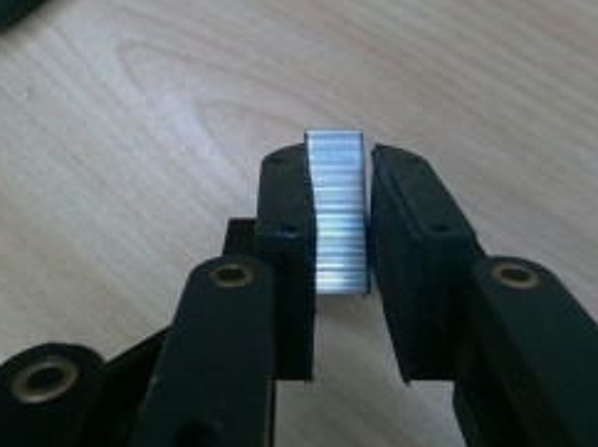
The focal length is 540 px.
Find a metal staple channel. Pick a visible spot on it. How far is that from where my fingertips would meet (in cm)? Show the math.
Where the fingertips would meet: at (335, 186), depth ~ 11.2 cm
Metal staple channel: at (334, 146), depth ~ 10.4 cm
Ahead = object depth - fingertip depth = 10.4 - 11.2 = -0.8 cm
Right of the fingertips ~ -0.1 cm
Down from the fingertips ~ -0.8 cm
Distance = sqrt(ahead**2 + right**2 + down**2) = sqrt((-0.8)**2 + (-0.1)**2 + (-0.8)**2) = 1.1 cm
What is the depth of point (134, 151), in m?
0.134
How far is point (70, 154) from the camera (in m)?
0.134
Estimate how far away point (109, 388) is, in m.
0.059
